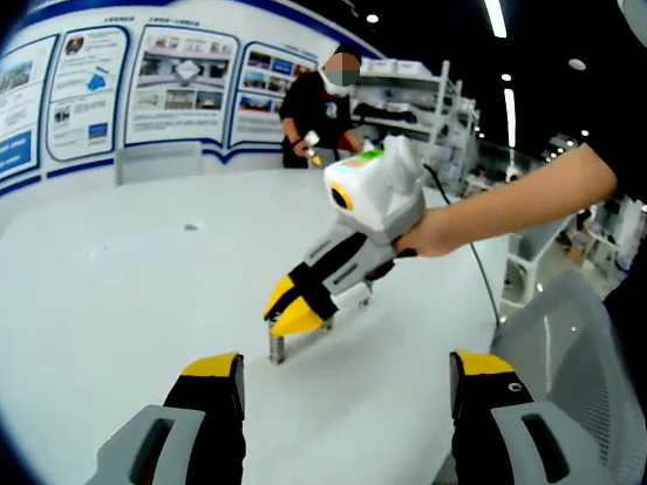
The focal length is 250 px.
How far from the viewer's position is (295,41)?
2.00 metres

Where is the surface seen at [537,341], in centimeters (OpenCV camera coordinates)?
(29.0, 14.0, 22.5)

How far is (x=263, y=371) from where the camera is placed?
23.4 centimetres

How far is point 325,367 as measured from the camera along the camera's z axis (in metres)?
0.25

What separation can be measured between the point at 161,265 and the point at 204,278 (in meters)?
0.10

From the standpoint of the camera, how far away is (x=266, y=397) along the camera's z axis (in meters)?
0.20

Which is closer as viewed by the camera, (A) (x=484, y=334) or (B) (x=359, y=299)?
(B) (x=359, y=299)

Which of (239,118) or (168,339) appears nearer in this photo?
(168,339)

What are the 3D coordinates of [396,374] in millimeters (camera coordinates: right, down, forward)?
(82, 153, 250)

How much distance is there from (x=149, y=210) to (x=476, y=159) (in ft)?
18.82

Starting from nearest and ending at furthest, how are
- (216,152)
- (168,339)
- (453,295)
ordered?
(168,339)
(453,295)
(216,152)

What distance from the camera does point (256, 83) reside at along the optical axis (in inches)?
78.92

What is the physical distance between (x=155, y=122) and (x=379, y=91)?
297.0 centimetres

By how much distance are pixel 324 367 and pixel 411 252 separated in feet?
0.52

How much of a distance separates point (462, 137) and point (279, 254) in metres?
3.51

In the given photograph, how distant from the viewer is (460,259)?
0.58 metres

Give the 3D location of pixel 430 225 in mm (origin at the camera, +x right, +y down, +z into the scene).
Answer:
(98, -16, 213)

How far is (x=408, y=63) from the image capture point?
6.750 ft

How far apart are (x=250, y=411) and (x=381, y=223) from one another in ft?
0.69

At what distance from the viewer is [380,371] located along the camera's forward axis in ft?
0.83

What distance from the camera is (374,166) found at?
182 millimetres

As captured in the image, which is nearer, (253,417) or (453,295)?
(253,417)

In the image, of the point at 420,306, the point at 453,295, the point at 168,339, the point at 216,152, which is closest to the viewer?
the point at 168,339
